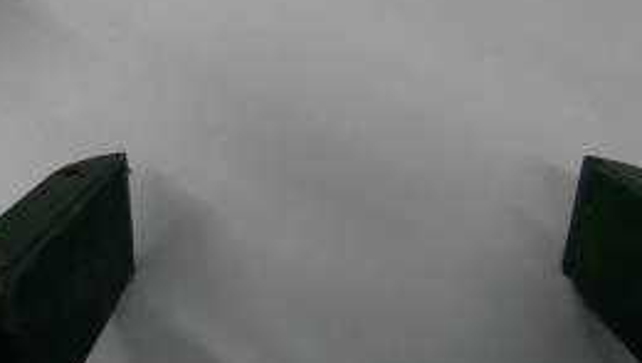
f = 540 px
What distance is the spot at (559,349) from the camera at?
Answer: roughly 9.9 cm
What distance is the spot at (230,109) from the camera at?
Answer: roughly 11.7 cm
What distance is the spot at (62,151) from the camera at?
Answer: roughly 11.1 cm
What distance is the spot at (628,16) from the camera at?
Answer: roughly 13.2 cm
